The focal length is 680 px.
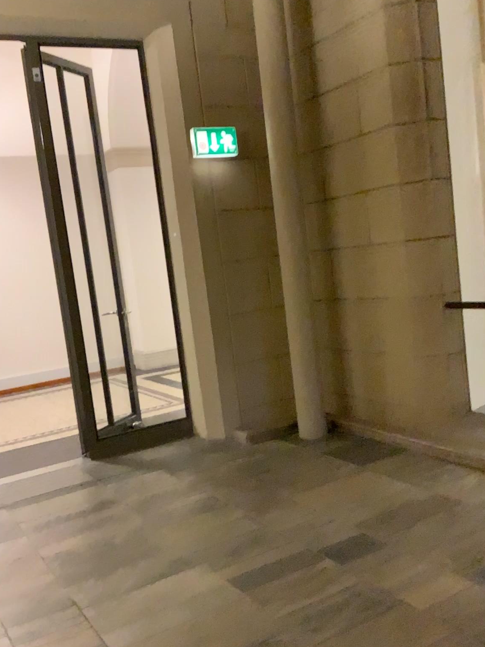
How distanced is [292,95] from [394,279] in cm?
150

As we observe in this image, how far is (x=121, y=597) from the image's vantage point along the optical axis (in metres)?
2.94

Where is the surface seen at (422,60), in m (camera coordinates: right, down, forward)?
(1.20, -1.75, 4.54)

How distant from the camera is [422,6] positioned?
14.7 feet

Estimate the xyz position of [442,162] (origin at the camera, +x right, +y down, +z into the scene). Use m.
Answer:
(1.35, -1.09, 4.60)

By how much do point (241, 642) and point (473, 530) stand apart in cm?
130

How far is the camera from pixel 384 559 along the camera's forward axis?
3.02 metres

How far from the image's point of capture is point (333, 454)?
4.69 metres

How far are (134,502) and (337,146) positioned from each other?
9.30ft

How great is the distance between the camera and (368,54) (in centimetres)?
462

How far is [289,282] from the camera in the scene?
4.92m

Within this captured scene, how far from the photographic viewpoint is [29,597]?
302 centimetres

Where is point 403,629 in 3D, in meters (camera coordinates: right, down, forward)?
(0.59, 1.11, 2.47)

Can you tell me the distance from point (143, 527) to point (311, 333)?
199cm

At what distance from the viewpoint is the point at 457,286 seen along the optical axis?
4.69 m

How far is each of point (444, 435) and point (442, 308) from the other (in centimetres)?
86

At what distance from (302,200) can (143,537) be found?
8.52 feet

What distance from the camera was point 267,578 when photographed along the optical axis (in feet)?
9.75
